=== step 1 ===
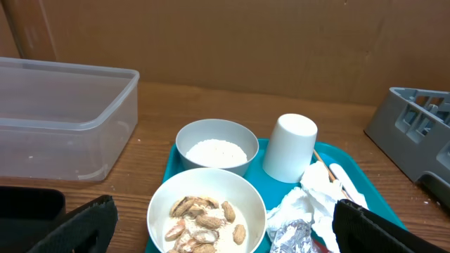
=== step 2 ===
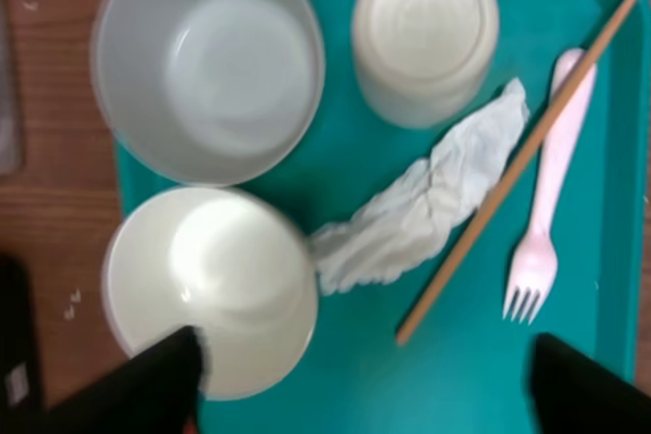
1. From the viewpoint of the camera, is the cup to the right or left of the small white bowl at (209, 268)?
right
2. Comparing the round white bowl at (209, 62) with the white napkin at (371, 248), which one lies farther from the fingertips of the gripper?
round white bowl
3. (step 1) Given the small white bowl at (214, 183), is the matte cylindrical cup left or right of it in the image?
right
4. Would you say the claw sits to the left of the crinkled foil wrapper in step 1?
Yep
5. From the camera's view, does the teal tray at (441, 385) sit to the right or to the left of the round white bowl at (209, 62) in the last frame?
right
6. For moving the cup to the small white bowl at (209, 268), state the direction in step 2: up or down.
down
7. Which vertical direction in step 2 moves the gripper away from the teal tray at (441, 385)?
up
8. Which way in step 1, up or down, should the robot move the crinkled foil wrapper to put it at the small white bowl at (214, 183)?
up
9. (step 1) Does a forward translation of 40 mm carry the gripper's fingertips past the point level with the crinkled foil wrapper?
Nope
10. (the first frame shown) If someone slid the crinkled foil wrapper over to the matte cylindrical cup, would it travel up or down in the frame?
up
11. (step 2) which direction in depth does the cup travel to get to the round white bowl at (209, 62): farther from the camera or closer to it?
farther
